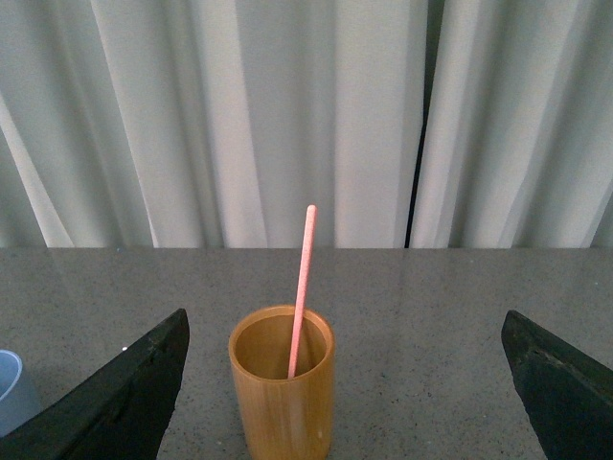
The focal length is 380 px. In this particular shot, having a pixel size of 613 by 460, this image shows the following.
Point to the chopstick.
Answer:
(302, 288)

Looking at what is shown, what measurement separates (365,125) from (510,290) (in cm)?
32.4

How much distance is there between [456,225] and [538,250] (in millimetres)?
145

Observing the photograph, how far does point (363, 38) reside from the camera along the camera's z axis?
0.488m

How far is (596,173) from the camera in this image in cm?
59.4

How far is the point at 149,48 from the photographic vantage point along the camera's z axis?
50.1 centimetres

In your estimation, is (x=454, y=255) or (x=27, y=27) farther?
(x=454, y=255)

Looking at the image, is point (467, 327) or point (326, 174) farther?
point (326, 174)

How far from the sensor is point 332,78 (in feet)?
1.749

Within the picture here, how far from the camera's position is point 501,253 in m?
0.652

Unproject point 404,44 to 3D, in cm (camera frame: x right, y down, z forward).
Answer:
(12.6, -24.5, 48.8)

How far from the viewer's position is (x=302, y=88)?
54.1 cm

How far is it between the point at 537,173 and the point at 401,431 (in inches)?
18.92

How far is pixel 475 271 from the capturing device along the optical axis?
1.987 feet

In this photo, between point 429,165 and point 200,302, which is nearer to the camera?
point 200,302

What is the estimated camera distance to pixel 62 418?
0.064 m

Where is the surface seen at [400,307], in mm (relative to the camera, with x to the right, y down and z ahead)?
(131, 101, 530)

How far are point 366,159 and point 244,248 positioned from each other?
26.6 cm
